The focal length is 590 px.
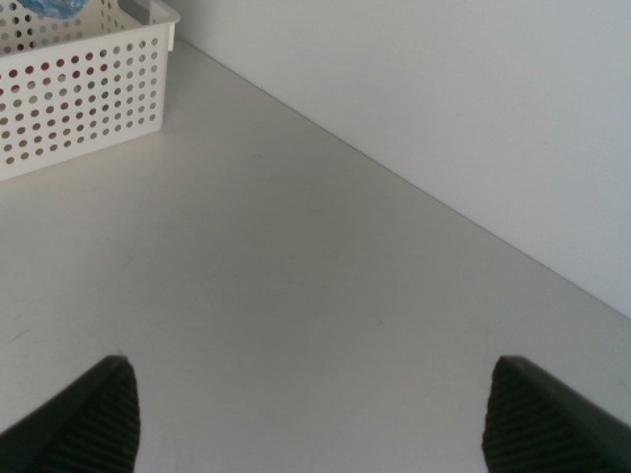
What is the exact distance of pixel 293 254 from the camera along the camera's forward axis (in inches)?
24.73

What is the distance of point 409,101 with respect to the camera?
687 millimetres

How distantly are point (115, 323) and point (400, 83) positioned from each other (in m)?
0.41

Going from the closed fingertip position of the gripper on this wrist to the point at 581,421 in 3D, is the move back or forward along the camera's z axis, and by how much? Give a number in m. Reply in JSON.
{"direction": "back", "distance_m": 0.029}

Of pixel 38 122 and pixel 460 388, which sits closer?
pixel 460 388

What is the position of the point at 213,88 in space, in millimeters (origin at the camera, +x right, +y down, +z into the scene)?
(-146, -211, 844)

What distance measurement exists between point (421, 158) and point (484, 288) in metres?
0.17

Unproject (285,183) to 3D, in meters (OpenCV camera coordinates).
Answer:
(-0.036, -0.064, 0.715)

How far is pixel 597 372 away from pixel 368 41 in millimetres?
421

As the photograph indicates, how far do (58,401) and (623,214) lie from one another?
2.001 feet

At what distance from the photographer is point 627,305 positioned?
0.64 m

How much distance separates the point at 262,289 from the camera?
22.92 inches

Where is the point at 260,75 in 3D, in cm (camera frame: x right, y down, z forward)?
(-7.7, -22.7, 83.5)

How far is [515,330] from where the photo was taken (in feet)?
1.99

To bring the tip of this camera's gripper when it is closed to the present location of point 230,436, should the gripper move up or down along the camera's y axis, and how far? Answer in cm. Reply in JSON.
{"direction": "down", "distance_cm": 12.5}

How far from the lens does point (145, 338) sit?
51.4 cm

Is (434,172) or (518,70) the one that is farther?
(434,172)

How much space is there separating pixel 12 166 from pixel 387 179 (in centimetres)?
43.1

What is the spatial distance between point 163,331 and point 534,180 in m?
0.41

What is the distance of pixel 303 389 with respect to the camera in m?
0.51

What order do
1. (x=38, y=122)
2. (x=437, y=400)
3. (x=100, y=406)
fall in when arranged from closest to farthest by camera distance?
(x=100, y=406) → (x=437, y=400) → (x=38, y=122)

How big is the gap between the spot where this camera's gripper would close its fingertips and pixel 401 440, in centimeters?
40.0

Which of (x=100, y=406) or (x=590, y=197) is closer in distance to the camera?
(x=100, y=406)

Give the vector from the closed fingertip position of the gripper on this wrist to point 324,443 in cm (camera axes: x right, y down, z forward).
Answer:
(0.6, 13.3, 35.5)

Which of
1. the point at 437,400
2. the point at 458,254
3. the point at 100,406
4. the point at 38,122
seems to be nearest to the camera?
the point at 100,406

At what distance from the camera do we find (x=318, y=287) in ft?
1.97

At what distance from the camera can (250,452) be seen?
45.6 cm
